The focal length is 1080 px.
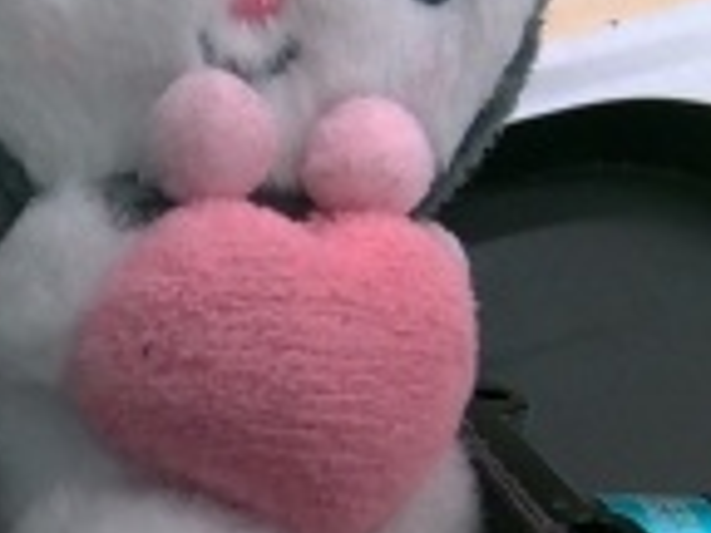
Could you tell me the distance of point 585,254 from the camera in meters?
0.374

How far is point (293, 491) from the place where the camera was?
0.070 m

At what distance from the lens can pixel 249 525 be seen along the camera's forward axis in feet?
0.238

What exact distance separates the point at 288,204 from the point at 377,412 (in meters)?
0.015

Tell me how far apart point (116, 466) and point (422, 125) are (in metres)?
0.031

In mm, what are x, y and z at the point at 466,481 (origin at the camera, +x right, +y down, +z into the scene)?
(8, 17, 87)

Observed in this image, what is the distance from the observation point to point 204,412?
0.067 meters

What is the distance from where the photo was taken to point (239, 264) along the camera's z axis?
68 mm

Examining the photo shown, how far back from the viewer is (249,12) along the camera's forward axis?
70 mm

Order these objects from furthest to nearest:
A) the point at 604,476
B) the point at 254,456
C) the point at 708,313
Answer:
the point at 708,313
the point at 604,476
the point at 254,456

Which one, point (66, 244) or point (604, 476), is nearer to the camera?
point (66, 244)

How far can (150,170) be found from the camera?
72 mm

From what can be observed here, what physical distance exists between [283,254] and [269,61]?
0.013m

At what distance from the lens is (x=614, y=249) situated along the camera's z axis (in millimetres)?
377

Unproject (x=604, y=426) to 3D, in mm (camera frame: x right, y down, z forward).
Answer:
(70, 48, 335)

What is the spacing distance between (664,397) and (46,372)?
0.297 metres

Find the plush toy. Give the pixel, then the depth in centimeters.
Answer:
[214,298], 6.7 centimeters
